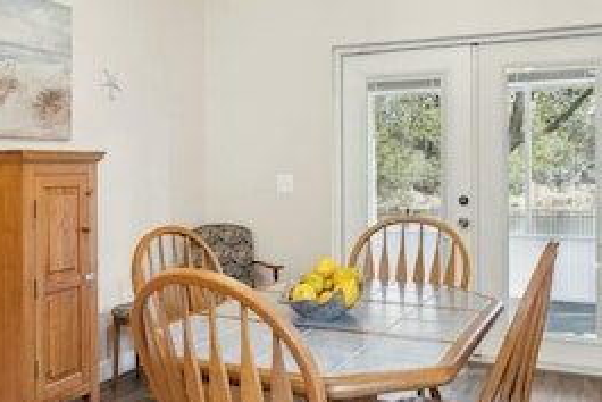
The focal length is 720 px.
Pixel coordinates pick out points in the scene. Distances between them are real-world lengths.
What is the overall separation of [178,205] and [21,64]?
1.49 m

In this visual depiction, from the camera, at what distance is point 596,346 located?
13.4ft

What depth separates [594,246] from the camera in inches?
159

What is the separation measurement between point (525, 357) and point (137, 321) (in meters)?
1.00

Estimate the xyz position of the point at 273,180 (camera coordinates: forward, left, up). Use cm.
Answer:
(471, 18, 14)

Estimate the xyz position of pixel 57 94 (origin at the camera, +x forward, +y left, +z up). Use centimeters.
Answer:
(356, 123, 54)

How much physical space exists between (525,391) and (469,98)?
8.37ft

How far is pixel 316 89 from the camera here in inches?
180

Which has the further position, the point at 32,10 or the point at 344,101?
the point at 344,101

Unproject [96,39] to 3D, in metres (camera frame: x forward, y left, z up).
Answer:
(3.84, 1.11, 0.88)

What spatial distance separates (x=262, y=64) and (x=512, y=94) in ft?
5.26

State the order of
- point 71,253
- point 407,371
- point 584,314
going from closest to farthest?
point 407,371 → point 71,253 → point 584,314

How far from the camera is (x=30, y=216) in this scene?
302 cm

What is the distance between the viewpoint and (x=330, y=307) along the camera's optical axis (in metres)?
2.19

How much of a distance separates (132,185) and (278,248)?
106 cm

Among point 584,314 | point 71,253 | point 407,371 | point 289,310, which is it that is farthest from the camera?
point 584,314

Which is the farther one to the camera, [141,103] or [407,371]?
[141,103]

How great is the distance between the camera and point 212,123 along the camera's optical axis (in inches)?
193

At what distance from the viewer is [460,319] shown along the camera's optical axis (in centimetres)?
225

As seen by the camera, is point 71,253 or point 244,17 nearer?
point 71,253

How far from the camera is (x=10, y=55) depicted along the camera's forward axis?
3.29 meters

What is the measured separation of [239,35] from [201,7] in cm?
34

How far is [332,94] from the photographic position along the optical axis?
14.9ft
